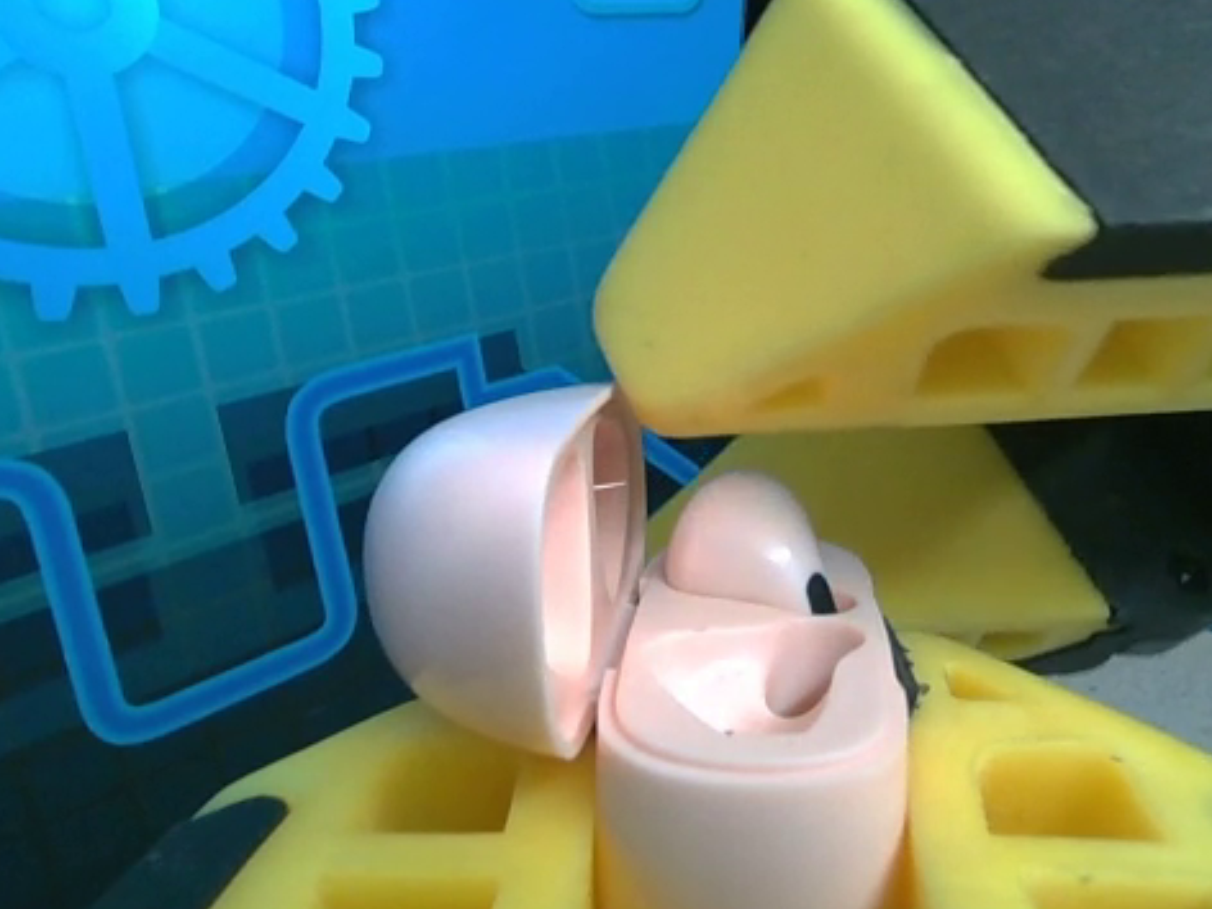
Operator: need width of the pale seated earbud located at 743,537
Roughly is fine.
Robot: 1 cm
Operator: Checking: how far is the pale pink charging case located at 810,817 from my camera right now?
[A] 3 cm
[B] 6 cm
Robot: [B]
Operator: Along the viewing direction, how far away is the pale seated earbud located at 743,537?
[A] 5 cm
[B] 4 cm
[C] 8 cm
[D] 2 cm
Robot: [C]
